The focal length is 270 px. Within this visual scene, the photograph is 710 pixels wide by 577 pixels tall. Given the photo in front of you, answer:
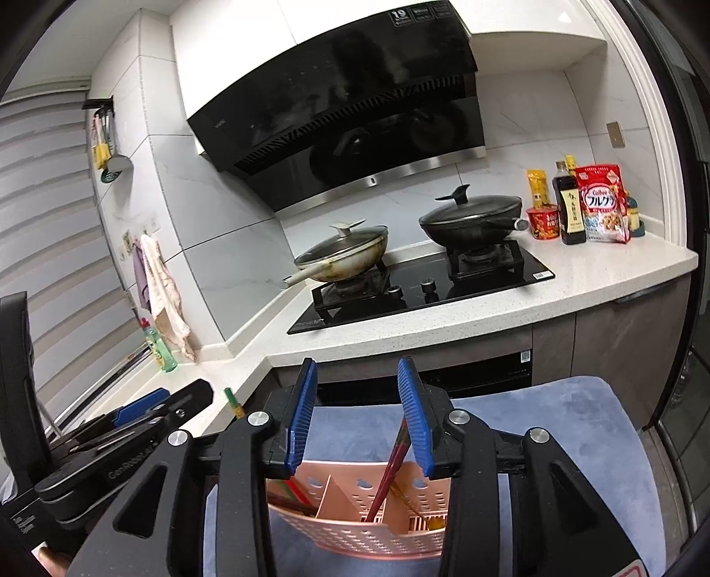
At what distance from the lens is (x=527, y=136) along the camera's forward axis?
2.594ft

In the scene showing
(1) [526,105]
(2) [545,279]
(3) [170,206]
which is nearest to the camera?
(2) [545,279]

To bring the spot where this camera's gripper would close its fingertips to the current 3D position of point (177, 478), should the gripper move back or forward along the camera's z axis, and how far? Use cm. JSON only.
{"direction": "back", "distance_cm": 8.0}

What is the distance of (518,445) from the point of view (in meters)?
0.065

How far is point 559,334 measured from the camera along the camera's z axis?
20.20 inches

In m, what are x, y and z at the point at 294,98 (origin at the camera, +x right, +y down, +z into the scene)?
(-0.179, -0.577, 0.627)

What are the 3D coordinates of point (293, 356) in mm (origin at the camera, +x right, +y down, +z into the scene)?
(-166, 150, 694)

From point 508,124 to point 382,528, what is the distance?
1.212 meters

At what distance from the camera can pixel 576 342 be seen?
0.506 m

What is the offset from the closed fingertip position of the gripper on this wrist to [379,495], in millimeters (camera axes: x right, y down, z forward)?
(20, 146, 78)

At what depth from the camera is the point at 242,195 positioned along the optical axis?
0.961 metres

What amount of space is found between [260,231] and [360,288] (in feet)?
1.591

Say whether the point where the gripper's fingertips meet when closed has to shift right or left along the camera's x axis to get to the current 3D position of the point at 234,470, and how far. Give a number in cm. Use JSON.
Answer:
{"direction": "left", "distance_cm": 3.3}

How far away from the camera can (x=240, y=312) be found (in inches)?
33.69

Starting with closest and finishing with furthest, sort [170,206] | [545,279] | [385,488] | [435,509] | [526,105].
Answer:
[385,488]
[435,509]
[545,279]
[170,206]
[526,105]

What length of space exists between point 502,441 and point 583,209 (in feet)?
3.080

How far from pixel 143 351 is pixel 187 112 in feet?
3.021

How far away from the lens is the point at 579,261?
0.566 meters

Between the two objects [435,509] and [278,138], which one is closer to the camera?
[435,509]

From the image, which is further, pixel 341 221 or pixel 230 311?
pixel 341 221

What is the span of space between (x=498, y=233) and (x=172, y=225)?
907 mm

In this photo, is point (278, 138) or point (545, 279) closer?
point (545, 279)

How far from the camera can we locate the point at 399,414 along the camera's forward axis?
44.7 centimetres

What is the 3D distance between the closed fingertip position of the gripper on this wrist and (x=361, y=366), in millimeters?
549

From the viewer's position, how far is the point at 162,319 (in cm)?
71.7

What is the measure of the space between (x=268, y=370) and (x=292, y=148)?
0.742 meters

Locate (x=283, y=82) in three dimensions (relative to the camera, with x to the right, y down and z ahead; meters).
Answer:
(-0.211, -0.619, 0.588)
